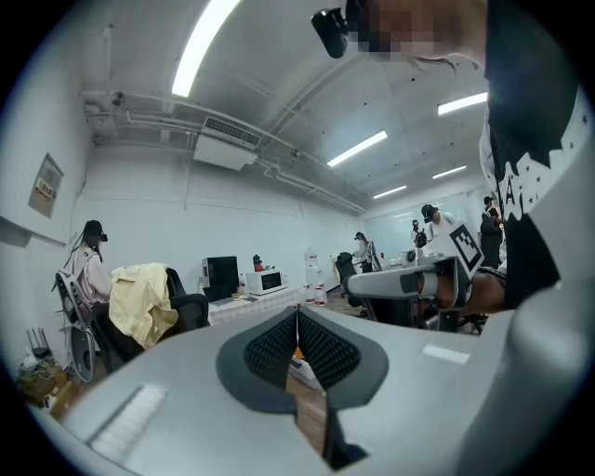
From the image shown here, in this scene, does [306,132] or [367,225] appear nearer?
[306,132]

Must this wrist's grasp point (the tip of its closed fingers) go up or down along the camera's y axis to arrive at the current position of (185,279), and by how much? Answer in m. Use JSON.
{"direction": "down", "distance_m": 0.565}

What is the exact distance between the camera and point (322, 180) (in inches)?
165.61

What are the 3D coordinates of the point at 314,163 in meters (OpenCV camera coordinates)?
(0.478, -1.988, 3.511)

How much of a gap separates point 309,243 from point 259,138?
260.2cm

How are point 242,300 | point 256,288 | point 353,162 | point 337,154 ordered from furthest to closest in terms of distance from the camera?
point 353,162 > point 337,154 > point 256,288 > point 242,300

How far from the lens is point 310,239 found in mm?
3695

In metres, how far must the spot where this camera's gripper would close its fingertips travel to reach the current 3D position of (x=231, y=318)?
1.308

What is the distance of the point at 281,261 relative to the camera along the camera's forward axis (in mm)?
2910

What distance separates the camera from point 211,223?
209.9cm

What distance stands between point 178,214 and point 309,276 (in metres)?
2.907

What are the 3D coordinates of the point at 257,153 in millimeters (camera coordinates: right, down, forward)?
(-689, -1431, 2164)

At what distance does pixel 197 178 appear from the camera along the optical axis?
2.028m

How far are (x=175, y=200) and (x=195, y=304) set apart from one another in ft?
6.795

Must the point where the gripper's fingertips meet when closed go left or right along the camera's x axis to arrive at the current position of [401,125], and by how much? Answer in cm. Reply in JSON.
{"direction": "right", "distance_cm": 251.1}

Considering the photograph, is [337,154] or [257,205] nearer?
[257,205]

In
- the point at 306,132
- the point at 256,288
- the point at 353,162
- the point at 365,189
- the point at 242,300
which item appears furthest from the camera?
the point at 365,189

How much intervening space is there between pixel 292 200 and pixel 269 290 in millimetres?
2584

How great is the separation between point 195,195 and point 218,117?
1301 millimetres

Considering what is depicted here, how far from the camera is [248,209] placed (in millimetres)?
2646

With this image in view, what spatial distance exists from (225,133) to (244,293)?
7.289 feet

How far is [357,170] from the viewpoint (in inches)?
171.54

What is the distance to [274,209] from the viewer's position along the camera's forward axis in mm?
3096

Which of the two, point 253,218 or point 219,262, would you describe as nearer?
point 219,262

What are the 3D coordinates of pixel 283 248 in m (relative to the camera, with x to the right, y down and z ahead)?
(-0.303, 0.265, 3.020)

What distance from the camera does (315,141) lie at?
9.391ft

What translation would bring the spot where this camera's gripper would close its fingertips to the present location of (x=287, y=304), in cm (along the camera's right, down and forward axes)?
(-11.5, 73.3, 140.8)
